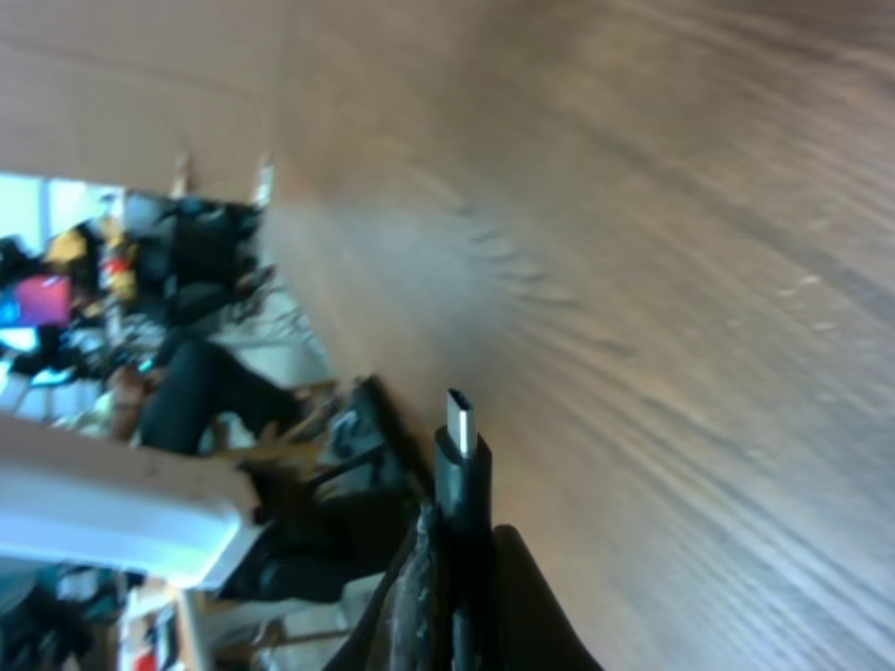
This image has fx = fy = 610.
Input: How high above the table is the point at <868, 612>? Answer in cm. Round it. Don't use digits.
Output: Zero centimetres
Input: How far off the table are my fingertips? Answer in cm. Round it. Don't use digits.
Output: Twenty centimetres
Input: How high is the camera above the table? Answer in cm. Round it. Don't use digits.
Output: Twenty-six centimetres
